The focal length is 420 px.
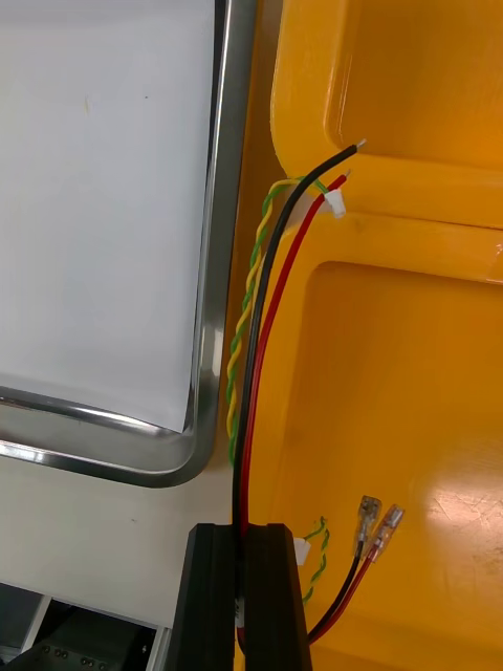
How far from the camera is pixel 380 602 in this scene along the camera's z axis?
0.840ft

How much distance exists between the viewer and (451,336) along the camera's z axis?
0.193 m

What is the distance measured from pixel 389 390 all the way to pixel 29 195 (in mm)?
205

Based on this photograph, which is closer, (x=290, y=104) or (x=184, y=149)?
(x=290, y=104)

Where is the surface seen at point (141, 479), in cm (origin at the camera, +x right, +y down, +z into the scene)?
(-5.3, 7.6, 21.6)

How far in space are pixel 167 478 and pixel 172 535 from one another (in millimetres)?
85

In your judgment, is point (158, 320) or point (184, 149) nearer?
point (184, 149)

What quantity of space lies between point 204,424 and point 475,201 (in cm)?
14.4

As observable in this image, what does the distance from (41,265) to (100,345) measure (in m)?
0.052

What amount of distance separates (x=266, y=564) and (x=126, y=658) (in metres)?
0.574

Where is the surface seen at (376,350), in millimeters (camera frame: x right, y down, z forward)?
(66, 8, 203)

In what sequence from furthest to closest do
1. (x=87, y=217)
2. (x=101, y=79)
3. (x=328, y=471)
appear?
1. (x=328, y=471)
2. (x=87, y=217)
3. (x=101, y=79)

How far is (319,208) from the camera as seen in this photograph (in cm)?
12.3

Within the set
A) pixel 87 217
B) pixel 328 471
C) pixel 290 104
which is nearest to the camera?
pixel 290 104

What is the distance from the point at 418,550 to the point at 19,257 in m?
0.278

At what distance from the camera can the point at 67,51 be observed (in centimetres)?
18.0

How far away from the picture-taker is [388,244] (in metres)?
0.123

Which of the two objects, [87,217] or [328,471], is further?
[328,471]

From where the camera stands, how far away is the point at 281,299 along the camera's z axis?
135 millimetres

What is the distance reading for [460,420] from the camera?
20.6 cm

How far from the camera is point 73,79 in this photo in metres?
0.183

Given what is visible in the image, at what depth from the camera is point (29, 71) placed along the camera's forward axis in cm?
18.6

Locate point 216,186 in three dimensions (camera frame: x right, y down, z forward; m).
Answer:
(-0.010, -0.059, 0.162)
